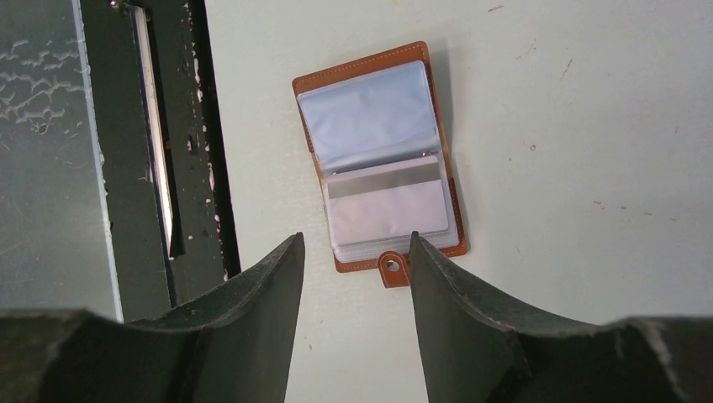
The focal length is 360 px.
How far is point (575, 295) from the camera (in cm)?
25.4
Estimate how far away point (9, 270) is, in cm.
38.3
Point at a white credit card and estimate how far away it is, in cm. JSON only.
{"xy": [384, 199], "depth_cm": 26.8}
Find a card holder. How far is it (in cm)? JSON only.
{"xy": [367, 102], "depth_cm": 25.9}
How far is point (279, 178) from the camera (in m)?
0.31
